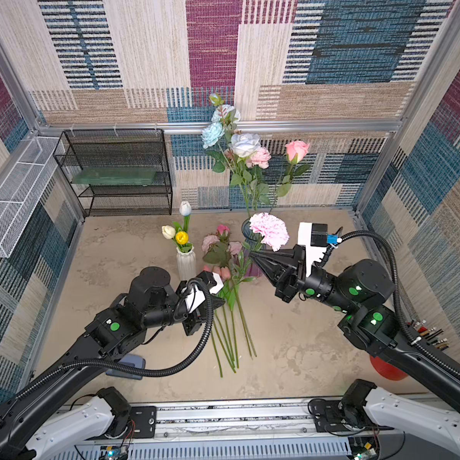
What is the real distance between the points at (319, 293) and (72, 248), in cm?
100.8
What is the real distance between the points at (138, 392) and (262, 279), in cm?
52.1
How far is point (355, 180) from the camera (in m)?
1.176
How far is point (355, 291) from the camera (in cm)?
46.5
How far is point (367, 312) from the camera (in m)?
0.482
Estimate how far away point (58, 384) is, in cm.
44.2
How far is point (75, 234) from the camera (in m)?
1.231
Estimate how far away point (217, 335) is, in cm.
89.4
